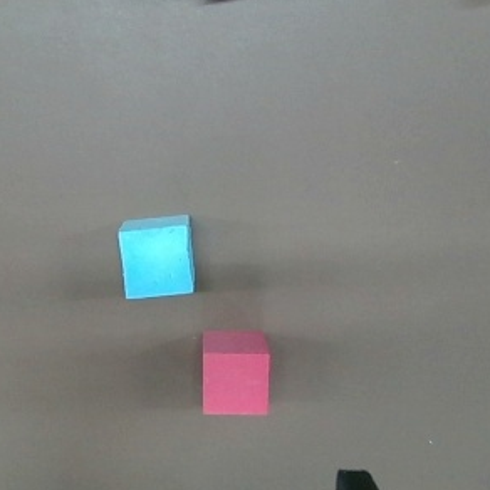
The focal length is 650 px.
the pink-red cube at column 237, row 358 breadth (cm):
5.7
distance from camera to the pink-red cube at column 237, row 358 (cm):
56.8
